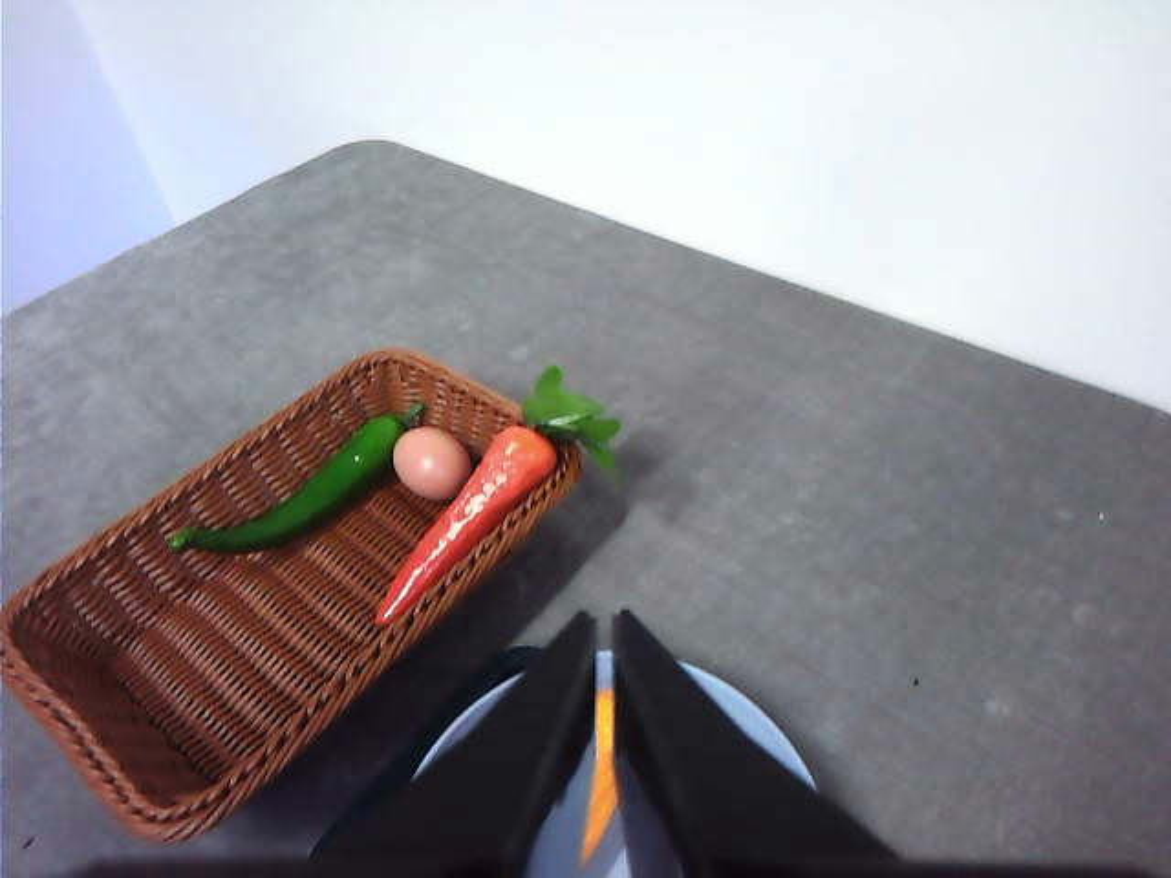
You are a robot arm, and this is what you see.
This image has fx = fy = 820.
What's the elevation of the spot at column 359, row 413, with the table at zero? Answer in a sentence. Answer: Its height is 3.6 cm.
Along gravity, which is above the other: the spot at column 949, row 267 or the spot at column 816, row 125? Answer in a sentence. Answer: The spot at column 816, row 125 is higher.
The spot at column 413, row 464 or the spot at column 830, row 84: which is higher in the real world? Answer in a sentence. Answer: The spot at column 830, row 84 is higher.
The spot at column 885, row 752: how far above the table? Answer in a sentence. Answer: It's 0.0 cm up.
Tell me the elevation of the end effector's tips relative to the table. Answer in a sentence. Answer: The tips are 30.5 cm up.
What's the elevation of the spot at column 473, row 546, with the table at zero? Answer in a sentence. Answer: Its height is 5.3 cm.
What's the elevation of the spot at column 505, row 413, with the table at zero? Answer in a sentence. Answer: Its height is 6.7 cm.
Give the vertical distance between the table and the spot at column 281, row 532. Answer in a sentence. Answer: Its height is 2.9 cm.
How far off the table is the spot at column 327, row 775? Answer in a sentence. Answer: It's 0.0 cm up.
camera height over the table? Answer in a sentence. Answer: The camera is at 41.3 cm.
